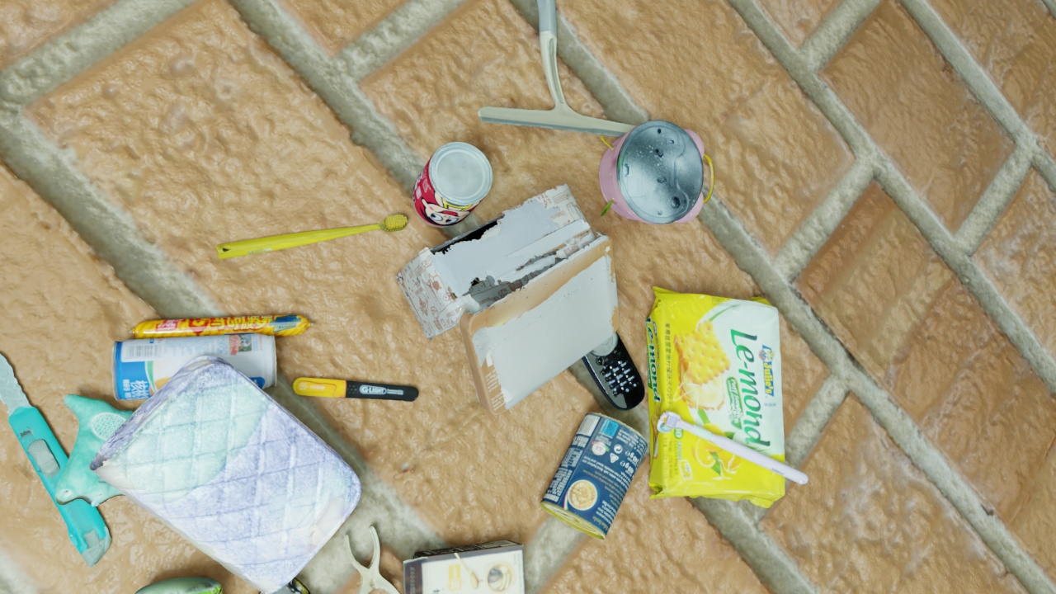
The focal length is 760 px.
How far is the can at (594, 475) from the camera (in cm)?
79.0
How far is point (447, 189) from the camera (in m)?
0.75
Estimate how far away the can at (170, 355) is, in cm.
68.8
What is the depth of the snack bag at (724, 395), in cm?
85.9
